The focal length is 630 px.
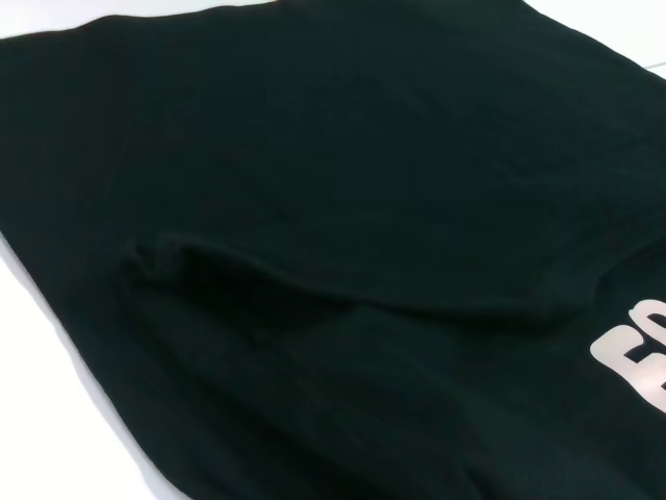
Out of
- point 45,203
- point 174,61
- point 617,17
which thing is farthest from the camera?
point 617,17

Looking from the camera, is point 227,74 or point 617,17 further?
point 617,17

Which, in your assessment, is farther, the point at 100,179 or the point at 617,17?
the point at 617,17

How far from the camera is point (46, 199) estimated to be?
30.9 centimetres

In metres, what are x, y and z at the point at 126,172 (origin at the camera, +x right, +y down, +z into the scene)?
(-0.104, -0.042, 0.333)

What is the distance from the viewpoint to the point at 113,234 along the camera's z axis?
11.68 inches

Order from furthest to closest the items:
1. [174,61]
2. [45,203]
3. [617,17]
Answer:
1. [617,17]
2. [174,61]
3. [45,203]

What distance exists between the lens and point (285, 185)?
34.5 cm

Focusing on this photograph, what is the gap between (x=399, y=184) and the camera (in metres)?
0.364

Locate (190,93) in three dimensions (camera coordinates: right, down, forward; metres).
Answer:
(-0.084, -0.100, 0.398)

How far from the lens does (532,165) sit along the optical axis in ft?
1.318

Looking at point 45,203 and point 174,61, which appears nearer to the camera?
point 45,203

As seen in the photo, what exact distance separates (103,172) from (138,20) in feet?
0.588

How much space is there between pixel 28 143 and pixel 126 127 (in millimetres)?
51

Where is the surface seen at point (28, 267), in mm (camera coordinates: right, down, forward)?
(-129, 6, 278)

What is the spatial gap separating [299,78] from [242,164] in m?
0.111

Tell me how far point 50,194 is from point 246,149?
10.7cm

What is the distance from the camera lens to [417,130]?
410 mm

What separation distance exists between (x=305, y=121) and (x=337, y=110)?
0.091 ft

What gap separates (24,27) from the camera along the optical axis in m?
0.427

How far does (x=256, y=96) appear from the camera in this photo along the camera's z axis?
0.408m

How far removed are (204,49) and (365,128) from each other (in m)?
0.132

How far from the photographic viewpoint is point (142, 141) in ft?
1.161
